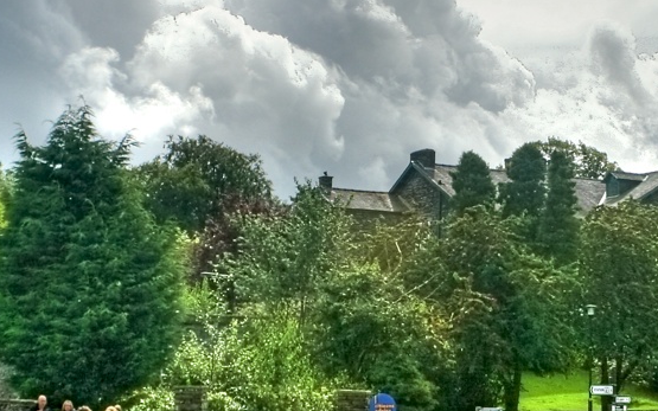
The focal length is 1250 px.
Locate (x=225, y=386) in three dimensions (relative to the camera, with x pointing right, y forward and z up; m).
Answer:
(-2.93, 35.77, -5.17)

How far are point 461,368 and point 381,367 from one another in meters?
4.85

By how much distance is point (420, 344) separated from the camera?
4190 centimetres

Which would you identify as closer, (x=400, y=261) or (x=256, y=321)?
(x=256, y=321)

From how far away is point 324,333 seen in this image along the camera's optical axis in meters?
42.3

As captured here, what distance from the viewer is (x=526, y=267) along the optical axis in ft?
158

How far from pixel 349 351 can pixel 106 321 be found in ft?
30.6

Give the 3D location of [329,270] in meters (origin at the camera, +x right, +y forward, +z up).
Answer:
(0.01, 48.31, -2.52)

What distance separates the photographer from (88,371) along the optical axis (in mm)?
35959

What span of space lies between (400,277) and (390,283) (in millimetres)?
3511

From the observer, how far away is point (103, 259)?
36.9 m

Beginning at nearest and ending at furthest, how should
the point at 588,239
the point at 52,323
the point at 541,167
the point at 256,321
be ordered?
1. the point at 52,323
2. the point at 256,321
3. the point at 588,239
4. the point at 541,167

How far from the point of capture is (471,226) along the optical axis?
48.6 meters

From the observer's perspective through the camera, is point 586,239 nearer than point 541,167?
Yes

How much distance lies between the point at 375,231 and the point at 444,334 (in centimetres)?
1566

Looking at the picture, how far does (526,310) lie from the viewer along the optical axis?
152 ft

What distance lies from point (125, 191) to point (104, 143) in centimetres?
158

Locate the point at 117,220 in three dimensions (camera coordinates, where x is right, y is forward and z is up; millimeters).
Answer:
(-6243, 37659, -467)

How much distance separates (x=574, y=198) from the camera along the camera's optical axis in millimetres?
69119

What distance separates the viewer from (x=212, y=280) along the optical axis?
65.9 m

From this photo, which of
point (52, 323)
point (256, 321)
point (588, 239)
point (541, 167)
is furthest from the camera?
point (541, 167)

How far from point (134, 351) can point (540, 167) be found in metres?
41.7
